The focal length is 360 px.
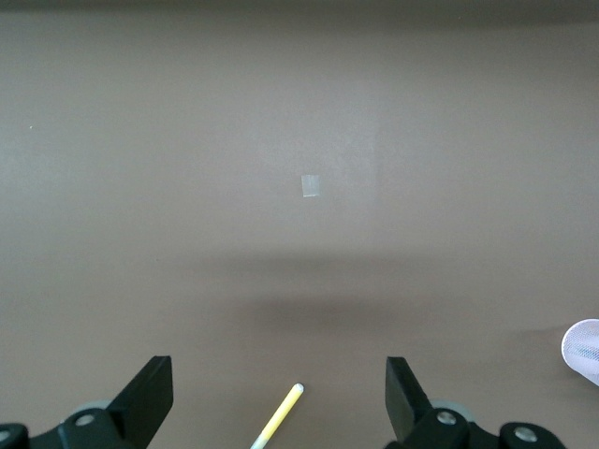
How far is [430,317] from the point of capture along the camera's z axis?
1.711ft

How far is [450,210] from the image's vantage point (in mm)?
509

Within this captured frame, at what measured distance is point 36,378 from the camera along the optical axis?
56.7 centimetres

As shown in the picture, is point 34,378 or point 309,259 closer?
point 309,259

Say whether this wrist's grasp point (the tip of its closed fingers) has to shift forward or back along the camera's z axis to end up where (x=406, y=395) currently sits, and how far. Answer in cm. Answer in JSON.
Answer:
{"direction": "back", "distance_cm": 4.6}

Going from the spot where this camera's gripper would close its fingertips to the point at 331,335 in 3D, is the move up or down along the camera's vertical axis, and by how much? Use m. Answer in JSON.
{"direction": "down", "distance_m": 0.095}

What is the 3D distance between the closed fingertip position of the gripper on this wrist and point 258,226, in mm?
373

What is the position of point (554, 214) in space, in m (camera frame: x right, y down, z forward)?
(0.351, -0.019, 0.500)

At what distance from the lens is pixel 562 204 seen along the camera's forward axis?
0.498 metres

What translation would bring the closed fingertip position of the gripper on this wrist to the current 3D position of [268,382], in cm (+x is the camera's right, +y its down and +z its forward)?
(-4.1, 16.9, 37.9)

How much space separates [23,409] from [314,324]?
1.586 feet

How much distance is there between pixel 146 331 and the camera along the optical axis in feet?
1.805

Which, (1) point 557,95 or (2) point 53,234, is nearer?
(1) point 557,95

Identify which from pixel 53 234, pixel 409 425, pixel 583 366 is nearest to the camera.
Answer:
pixel 409 425

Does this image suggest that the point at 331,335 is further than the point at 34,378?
No

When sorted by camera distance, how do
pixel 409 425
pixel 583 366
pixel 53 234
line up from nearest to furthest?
1. pixel 409 425
2. pixel 583 366
3. pixel 53 234

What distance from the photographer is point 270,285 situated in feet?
1.749

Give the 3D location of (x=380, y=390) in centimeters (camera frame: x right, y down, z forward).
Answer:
(11.5, 23.9, 53.4)

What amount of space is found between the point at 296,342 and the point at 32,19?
0.610 m

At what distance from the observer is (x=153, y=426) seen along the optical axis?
0.427 ft

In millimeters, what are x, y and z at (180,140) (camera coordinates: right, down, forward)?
(-177, -128, 525)

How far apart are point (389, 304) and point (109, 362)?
0.438 metres

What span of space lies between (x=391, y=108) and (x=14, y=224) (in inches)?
23.19

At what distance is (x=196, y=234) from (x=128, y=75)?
25.1 centimetres

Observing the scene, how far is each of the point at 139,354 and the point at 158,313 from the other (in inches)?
2.87

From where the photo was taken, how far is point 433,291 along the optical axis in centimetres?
51.8

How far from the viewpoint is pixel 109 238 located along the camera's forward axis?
1.781 ft
